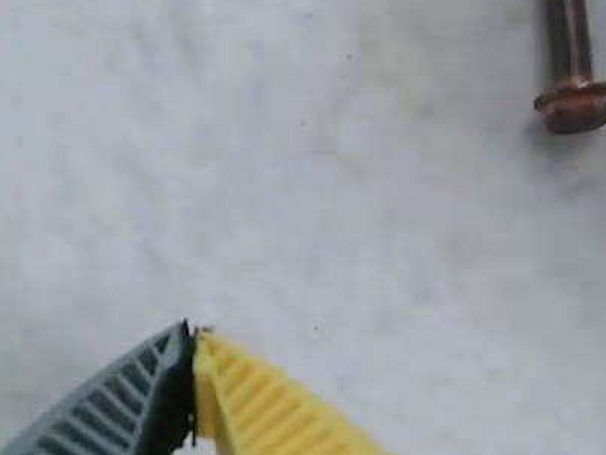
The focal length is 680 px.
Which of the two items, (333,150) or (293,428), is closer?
(293,428)

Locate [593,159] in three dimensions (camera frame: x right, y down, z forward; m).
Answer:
(0.080, -0.019, 0.198)

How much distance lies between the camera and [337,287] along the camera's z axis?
208 millimetres

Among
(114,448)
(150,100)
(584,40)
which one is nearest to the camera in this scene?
(114,448)

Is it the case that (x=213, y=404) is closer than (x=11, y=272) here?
Yes

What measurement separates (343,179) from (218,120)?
0.044 m

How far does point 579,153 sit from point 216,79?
109mm

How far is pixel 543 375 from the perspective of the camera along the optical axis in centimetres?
19.9

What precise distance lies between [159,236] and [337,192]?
0.059 meters

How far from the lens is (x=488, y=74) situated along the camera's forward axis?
20.3cm

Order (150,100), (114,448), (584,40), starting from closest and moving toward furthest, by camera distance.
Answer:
(114,448), (584,40), (150,100)

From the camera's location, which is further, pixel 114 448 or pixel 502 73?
pixel 502 73

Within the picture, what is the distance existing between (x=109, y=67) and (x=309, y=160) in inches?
2.93

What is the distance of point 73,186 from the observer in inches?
8.76

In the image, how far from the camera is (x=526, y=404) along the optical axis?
0.200 m

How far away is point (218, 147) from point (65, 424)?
0.131 metres

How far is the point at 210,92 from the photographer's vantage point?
0.216 metres

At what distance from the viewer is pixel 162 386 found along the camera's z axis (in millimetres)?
108

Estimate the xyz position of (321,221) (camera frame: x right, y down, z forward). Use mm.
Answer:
(5, -2, 210)

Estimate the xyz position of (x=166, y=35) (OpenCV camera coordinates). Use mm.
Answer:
(-44, -62, 219)

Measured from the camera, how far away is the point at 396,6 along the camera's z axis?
0.208 m

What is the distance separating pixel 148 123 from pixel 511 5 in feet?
0.376

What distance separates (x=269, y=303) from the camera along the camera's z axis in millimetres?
211
